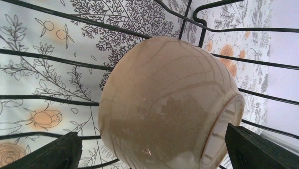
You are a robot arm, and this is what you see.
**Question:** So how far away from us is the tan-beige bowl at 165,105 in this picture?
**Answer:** roughly 81 mm

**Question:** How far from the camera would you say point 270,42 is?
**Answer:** roughly 329 mm

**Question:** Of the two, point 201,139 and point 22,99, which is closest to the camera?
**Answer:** point 201,139

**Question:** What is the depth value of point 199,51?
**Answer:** roughly 105 mm

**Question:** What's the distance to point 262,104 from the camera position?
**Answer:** roughly 416 mm

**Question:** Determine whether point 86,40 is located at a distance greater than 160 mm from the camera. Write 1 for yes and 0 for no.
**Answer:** 0

